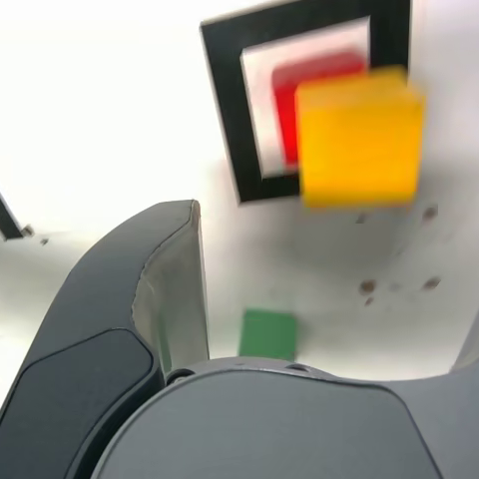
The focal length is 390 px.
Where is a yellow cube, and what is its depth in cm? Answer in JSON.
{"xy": [359, 122], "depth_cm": 13.1}
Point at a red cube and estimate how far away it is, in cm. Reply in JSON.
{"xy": [348, 62], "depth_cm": 16.9}
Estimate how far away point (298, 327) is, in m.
0.30
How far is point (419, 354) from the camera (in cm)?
29.6
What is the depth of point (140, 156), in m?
0.24
